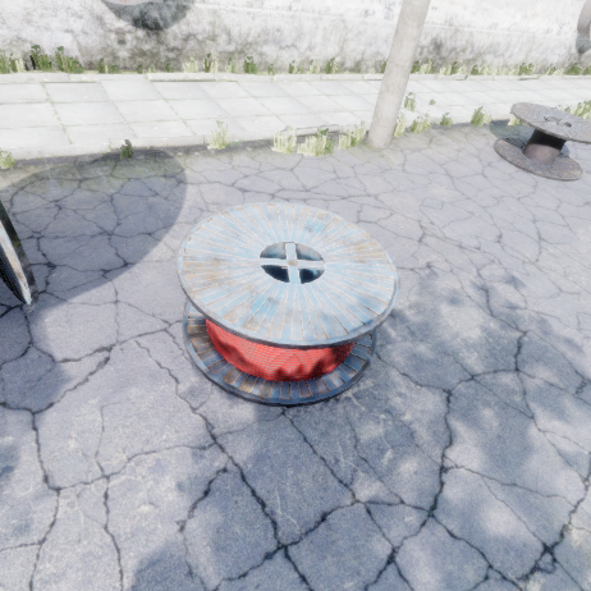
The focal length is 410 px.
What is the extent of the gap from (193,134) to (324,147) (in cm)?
238

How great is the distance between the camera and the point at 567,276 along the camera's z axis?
19.5 ft

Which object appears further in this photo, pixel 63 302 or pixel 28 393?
pixel 63 302

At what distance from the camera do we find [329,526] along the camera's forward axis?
305 cm

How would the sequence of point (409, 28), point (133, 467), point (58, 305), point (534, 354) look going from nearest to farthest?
1. point (133, 467)
2. point (58, 305)
3. point (534, 354)
4. point (409, 28)

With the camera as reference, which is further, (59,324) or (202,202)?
(202,202)

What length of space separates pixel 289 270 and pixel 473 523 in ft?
8.67

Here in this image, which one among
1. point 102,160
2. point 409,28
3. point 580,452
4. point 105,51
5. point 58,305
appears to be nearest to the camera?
point 580,452

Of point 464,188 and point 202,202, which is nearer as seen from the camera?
point 202,202

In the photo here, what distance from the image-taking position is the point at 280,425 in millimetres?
3619

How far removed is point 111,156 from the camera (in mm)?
6655

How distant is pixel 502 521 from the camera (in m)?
3.21

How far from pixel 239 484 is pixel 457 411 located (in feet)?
7.21

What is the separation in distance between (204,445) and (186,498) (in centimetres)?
42

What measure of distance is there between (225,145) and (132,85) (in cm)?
305

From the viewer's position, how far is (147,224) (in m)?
5.51

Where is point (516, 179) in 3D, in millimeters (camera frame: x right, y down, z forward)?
(4628, -2412, 8323)

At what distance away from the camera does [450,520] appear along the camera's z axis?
3.17 m

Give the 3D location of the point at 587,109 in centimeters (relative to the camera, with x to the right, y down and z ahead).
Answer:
(930, -590, 1254)

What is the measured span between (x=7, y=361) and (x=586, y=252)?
8.01 m

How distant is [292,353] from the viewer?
11.8ft

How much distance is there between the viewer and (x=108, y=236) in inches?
206

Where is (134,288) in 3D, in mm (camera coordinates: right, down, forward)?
(-1746, -70, 4630)
